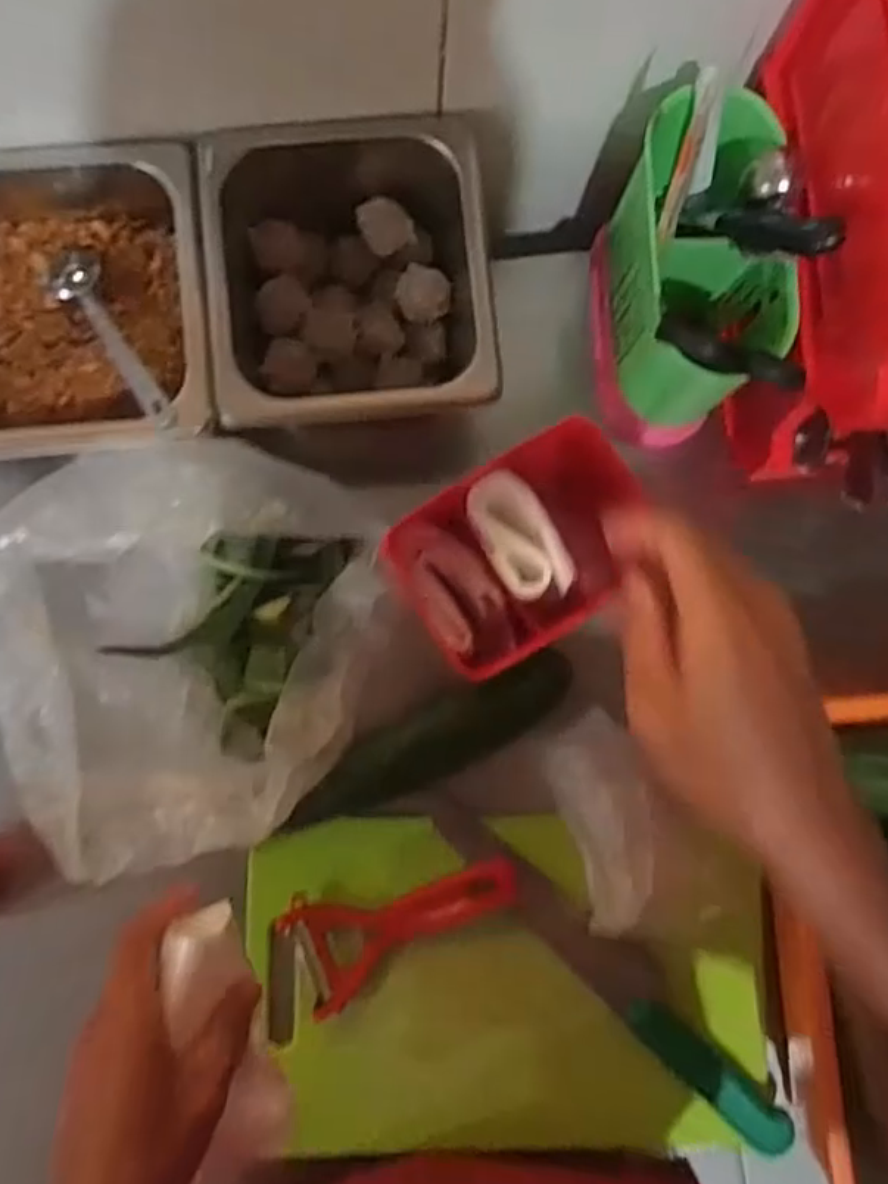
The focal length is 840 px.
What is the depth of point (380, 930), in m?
0.52
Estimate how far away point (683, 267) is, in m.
0.48
